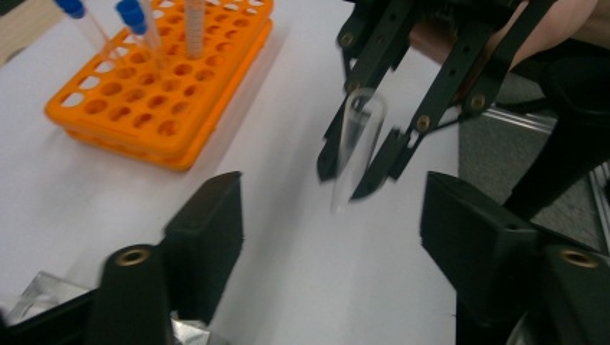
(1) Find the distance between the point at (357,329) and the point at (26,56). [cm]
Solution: 44.5
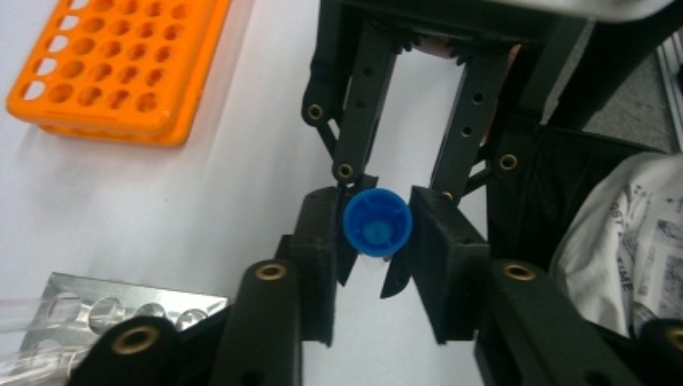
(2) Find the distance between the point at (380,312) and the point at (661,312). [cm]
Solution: 23.9
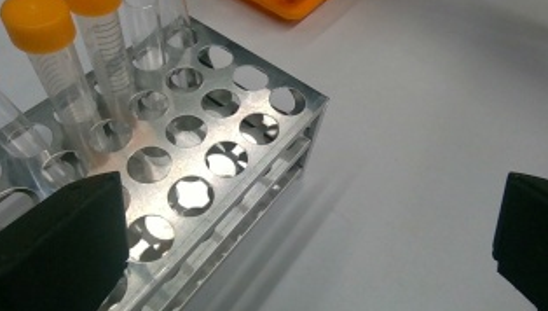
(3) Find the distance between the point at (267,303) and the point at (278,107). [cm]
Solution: 10.8
